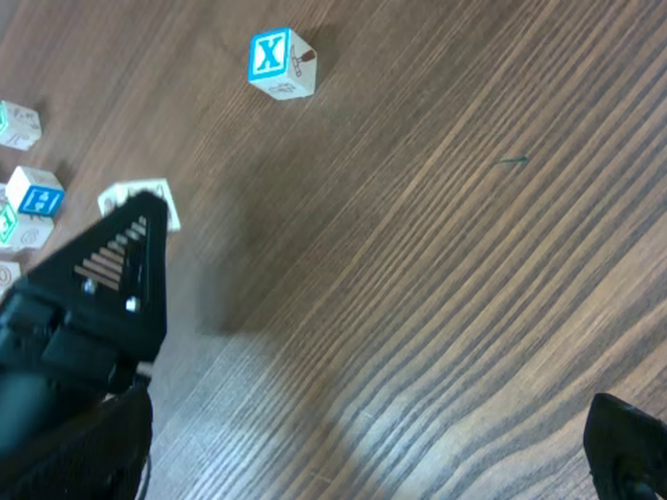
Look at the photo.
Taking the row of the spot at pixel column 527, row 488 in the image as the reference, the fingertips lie above it.
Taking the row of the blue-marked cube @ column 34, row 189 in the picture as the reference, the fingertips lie below it.
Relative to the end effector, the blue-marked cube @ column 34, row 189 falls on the left.
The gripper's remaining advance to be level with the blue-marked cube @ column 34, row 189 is 12 inches.
